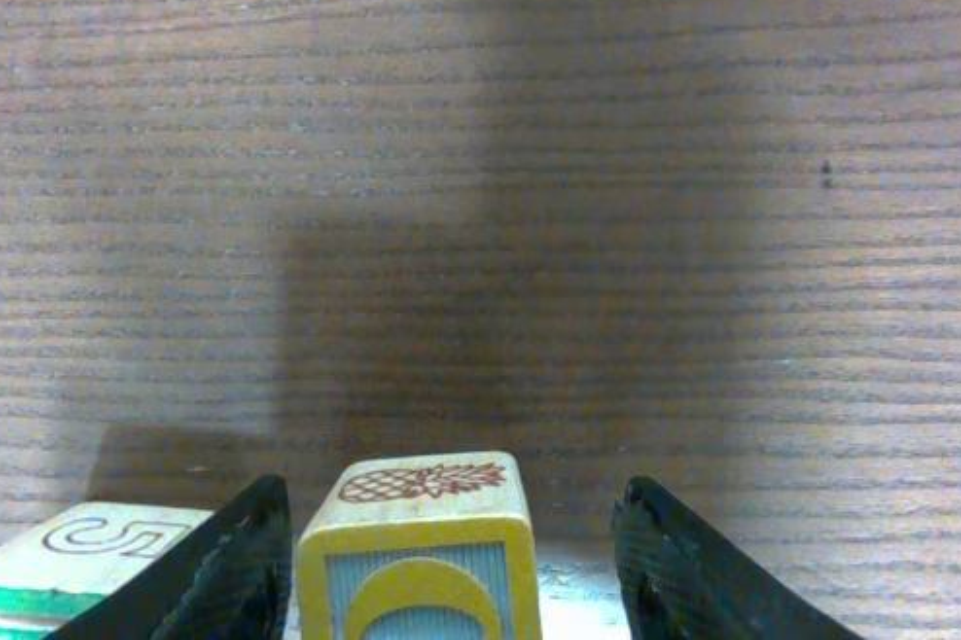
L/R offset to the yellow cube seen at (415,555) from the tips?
left by 0.3 cm
